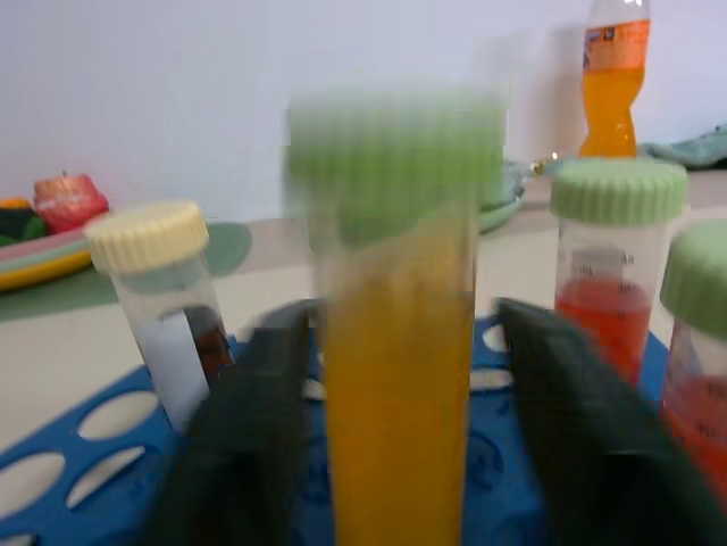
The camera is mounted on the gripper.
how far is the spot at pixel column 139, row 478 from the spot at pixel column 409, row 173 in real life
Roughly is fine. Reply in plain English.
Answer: Close to 13 cm.
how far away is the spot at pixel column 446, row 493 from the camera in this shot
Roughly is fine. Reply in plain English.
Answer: 10 cm from the camera.
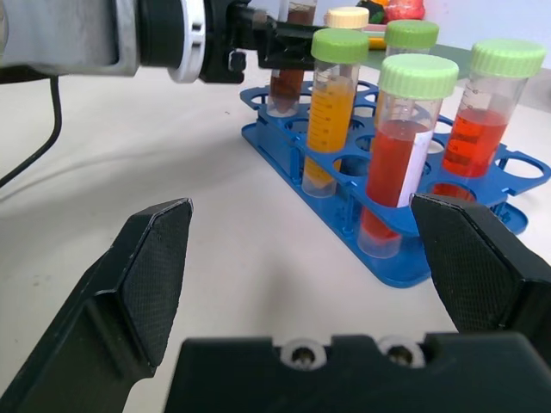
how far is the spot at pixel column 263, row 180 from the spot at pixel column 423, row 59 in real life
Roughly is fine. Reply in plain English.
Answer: Close to 16 cm.
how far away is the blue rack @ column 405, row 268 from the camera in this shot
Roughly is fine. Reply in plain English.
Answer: 20 cm from the camera.
